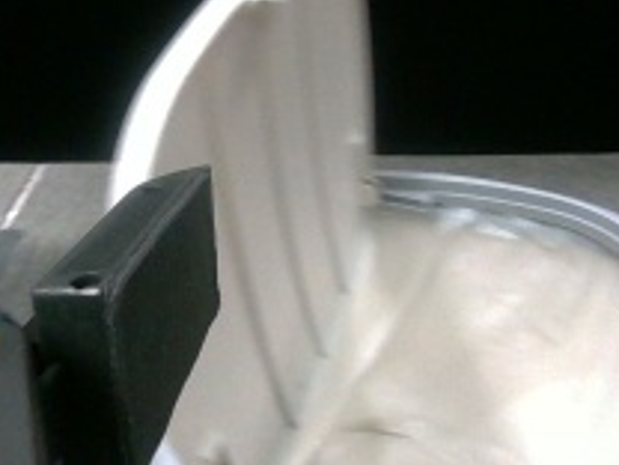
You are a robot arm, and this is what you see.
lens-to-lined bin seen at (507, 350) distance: 34.7 cm
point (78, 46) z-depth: 125.2 cm
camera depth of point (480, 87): 134.9 cm
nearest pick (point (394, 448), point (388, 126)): point (394, 448)
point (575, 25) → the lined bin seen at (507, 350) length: 109.9 cm
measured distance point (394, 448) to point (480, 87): 108.0 cm
